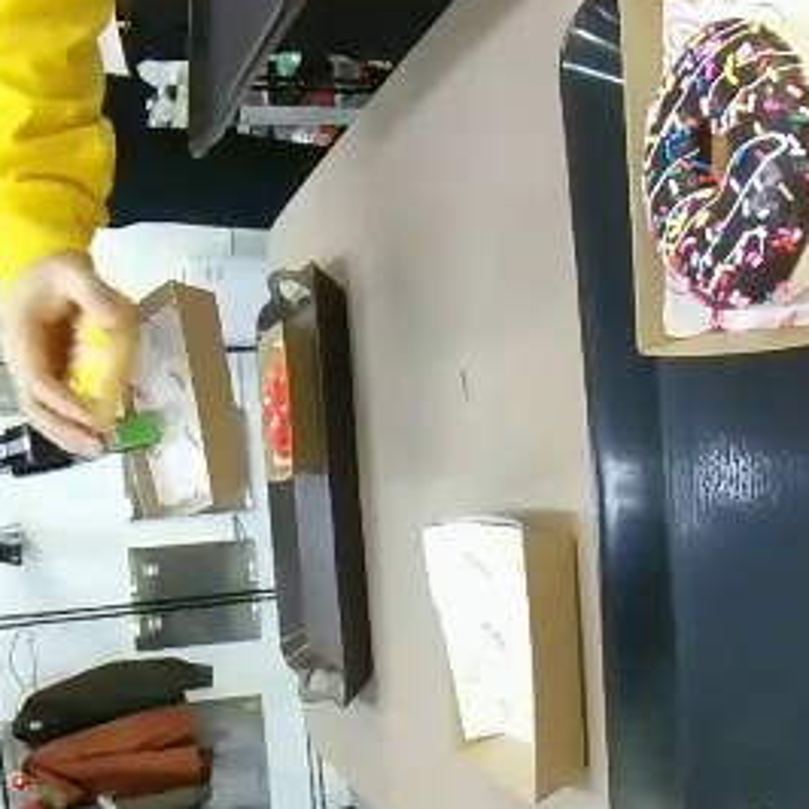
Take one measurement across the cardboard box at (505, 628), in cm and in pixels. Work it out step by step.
Actual size: about 15.4 cm
Opposite edges: (496, 519), (519, 798)
Size in pixels = sqrt((519 - 496)^2 + (798 - 519)^2) = 280 px
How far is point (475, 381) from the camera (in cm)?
65.6
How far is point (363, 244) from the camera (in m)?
0.86
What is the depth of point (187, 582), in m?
4.43
